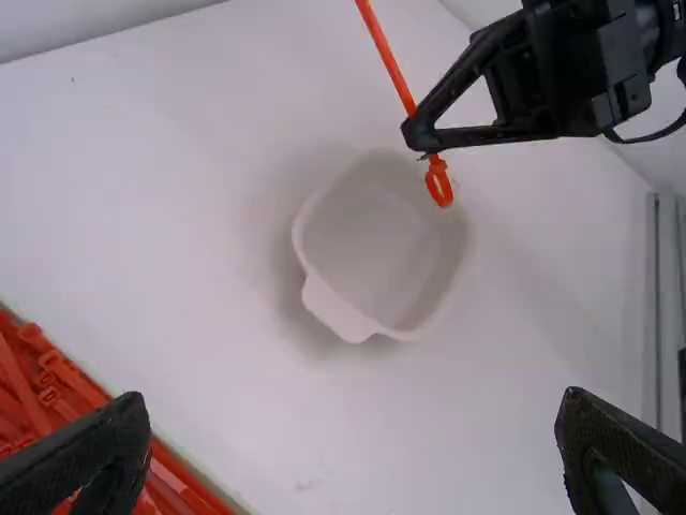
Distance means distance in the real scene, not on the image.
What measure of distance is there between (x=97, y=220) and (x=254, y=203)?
0.396 ft

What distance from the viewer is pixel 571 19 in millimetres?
198

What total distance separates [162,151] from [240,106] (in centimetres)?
10.3

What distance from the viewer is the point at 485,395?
0.373 metres

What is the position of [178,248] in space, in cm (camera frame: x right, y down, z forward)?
(-13.0, -1.0, 31.2)

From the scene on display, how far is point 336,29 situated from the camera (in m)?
0.574

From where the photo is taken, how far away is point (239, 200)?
1.179 ft

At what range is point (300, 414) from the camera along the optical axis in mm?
292

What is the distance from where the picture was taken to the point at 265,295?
0.326 meters

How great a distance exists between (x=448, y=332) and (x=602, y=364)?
215mm

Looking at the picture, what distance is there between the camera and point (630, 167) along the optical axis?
0.810 m

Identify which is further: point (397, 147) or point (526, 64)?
point (397, 147)

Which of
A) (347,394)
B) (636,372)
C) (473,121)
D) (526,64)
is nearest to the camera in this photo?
(526,64)

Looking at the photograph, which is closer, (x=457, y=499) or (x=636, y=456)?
(x=636, y=456)

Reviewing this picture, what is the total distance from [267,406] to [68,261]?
0.163 metres

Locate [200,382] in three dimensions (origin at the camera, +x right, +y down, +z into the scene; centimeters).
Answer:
(-9.9, 7.9, 27.3)

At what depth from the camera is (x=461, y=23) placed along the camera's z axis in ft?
2.608

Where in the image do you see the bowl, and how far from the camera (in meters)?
[374,258], 0.392 meters
